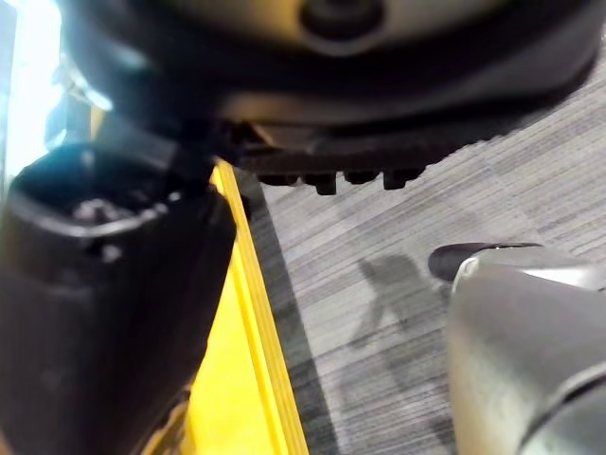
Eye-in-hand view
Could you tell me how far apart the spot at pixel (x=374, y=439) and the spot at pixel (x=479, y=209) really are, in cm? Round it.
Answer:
~53 cm
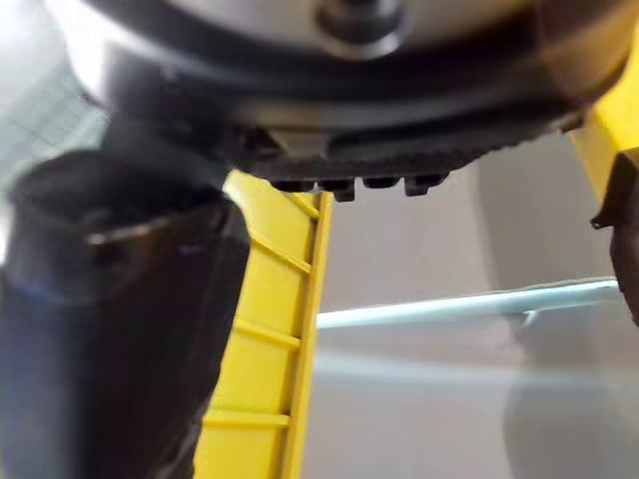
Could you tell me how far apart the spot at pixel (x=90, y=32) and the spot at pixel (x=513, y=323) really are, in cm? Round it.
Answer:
~111 cm
